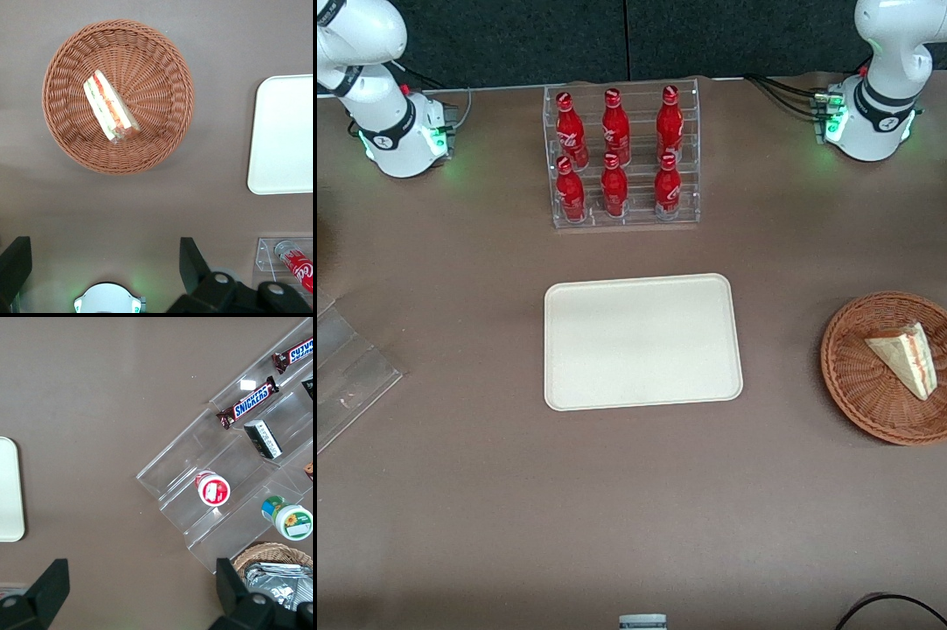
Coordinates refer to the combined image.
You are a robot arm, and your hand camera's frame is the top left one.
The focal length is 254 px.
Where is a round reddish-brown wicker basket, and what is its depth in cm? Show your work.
Pixel: (158, 72)
Endpoints: (118, 19), (118, 174)
Span in the image = 174 - 19 = 155 px
Actual span ≈ 29.0 cm
Distance = focal length × actual span / span in the image = 254 × 29.0 / 155 = 47.5 cm
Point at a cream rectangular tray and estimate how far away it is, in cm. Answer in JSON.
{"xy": [291, 134], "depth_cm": 55.3}
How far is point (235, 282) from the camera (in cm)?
10.2
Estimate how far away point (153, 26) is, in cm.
49.2
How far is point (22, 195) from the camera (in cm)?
61.8
